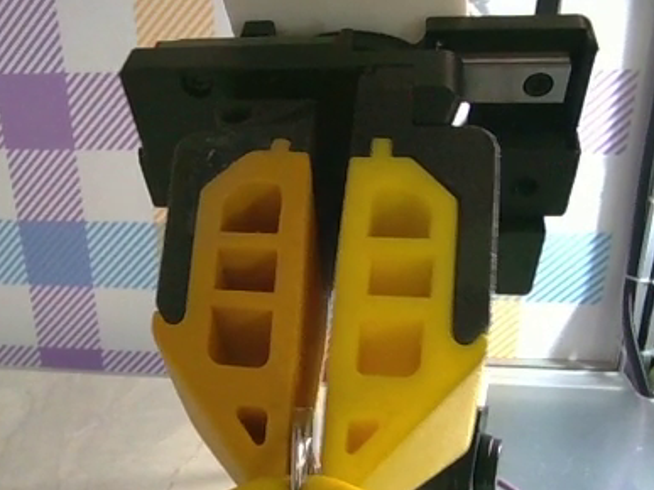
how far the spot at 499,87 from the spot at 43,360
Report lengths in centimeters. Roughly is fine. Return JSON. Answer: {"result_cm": 86}
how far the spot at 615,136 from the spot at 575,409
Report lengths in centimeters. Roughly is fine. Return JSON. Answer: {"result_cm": 29}
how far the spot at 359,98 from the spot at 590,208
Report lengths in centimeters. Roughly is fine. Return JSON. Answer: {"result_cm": 68}
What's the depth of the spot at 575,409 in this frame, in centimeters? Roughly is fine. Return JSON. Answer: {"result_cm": 71}
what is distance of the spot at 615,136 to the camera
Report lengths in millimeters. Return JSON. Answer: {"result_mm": 712}
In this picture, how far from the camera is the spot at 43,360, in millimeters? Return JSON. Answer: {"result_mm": 868}
